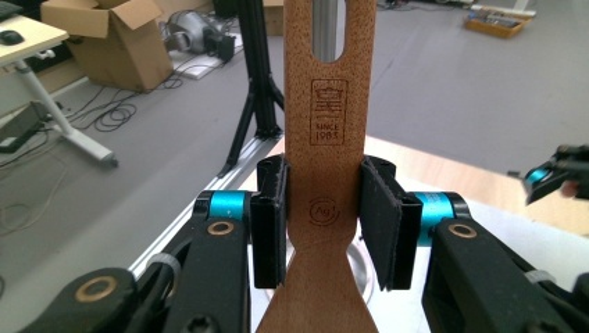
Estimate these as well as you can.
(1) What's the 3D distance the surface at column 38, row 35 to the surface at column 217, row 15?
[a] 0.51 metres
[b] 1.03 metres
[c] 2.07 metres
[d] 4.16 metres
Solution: c
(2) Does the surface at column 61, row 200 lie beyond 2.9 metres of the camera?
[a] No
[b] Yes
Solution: a
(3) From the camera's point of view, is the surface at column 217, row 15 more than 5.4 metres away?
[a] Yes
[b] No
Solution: b
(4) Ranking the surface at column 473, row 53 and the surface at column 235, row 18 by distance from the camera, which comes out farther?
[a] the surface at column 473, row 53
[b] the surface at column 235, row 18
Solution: b
